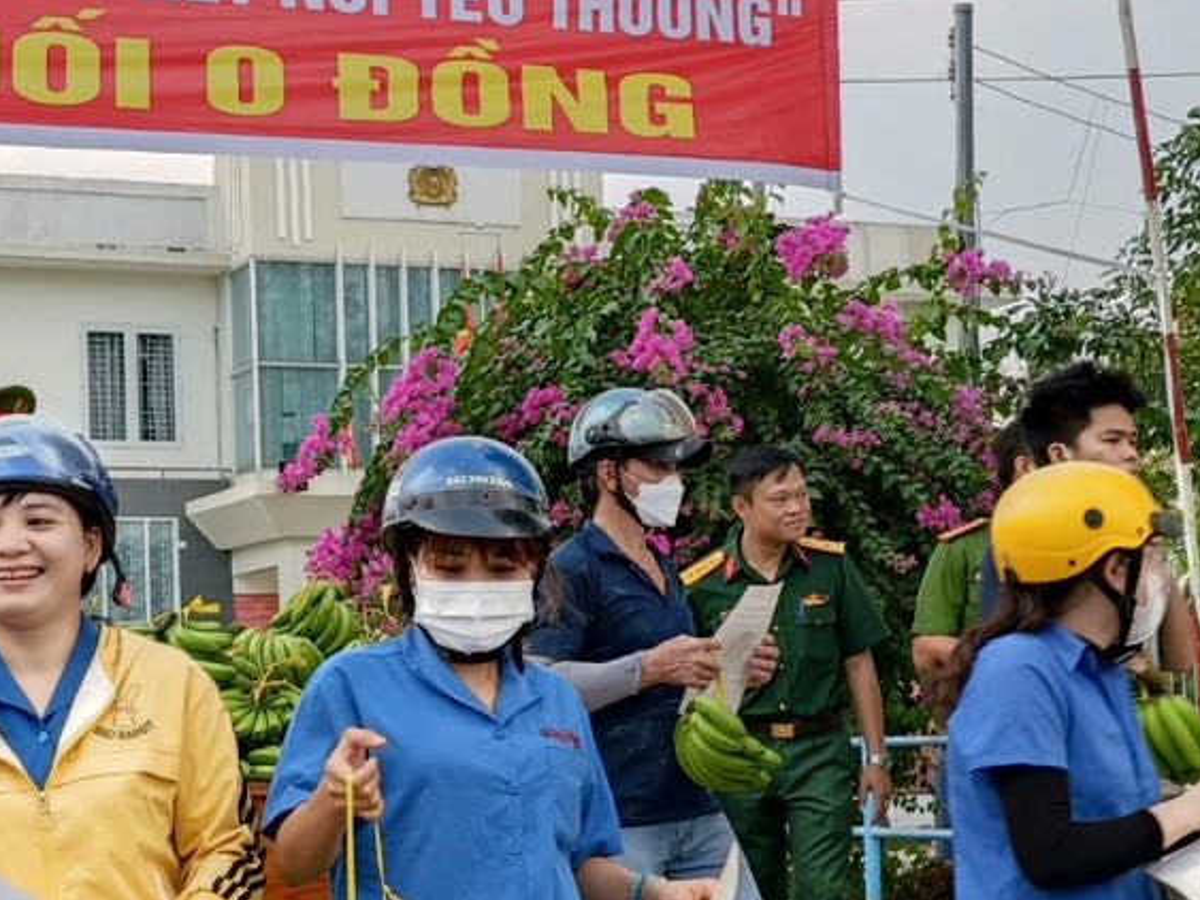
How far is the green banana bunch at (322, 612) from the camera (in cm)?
843.0
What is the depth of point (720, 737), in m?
5.99
